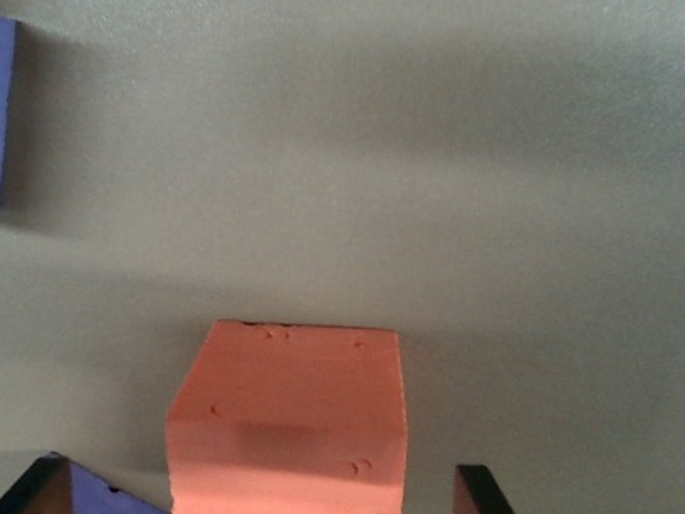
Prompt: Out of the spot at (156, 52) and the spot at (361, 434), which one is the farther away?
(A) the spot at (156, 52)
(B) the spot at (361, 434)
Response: A

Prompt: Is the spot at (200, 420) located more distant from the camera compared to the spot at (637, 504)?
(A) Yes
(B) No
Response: B

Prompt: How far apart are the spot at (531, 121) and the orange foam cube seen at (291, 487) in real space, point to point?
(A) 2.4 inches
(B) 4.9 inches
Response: B

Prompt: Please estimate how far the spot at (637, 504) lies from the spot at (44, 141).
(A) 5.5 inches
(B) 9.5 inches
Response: B

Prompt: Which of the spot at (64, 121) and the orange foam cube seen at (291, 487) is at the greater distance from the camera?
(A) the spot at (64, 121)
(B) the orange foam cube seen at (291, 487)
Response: A

